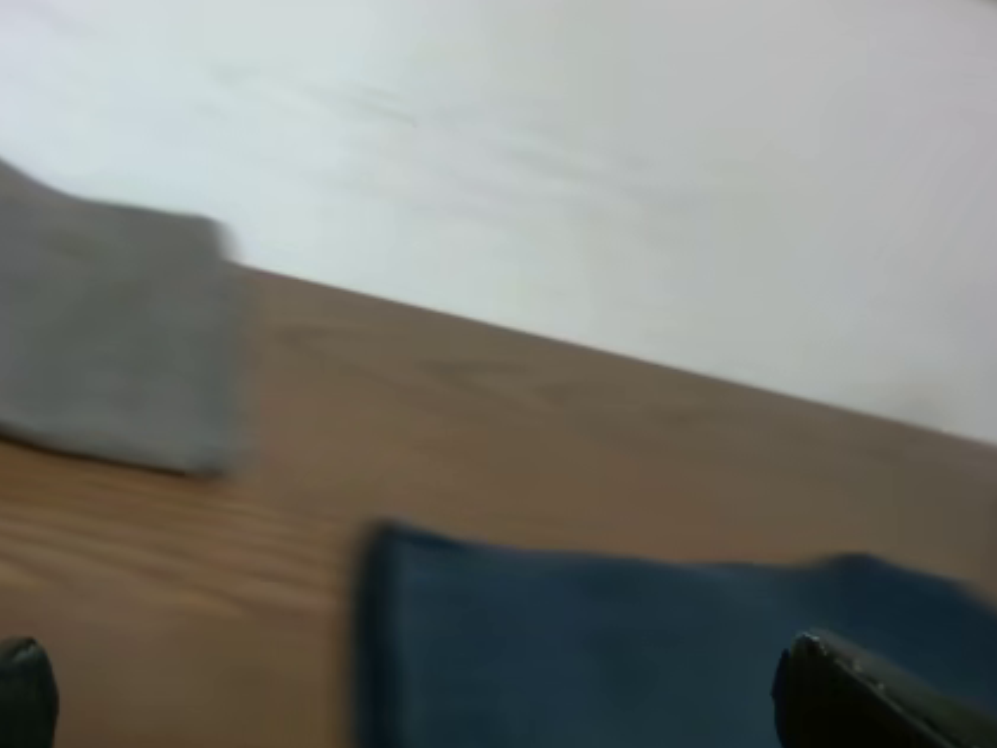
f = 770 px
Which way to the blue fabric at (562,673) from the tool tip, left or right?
Right, as far as I can tell.

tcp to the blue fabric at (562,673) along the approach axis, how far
Around 0.179m to go.

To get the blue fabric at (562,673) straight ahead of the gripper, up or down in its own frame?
Move down.

